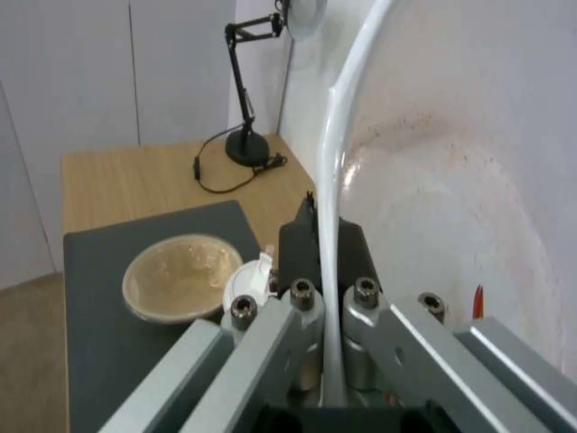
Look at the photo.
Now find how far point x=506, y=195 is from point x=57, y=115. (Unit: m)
Approx. 1.383 m.
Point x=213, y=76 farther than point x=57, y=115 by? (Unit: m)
Approx. 0.214 m.
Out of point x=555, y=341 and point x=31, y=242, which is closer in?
Point x=555, y=341.
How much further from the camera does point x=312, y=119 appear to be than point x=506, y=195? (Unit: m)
Approx. 0.778 m.
